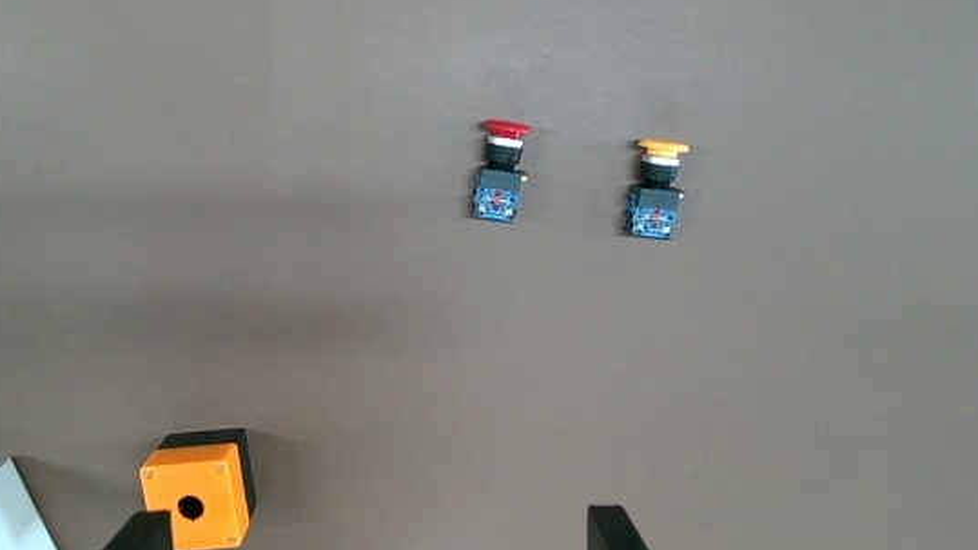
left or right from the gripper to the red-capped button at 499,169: right
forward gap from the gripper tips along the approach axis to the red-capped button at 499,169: 400 millimetres
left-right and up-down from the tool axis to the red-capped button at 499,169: 72 millimetres to the right and 88 millimetres up
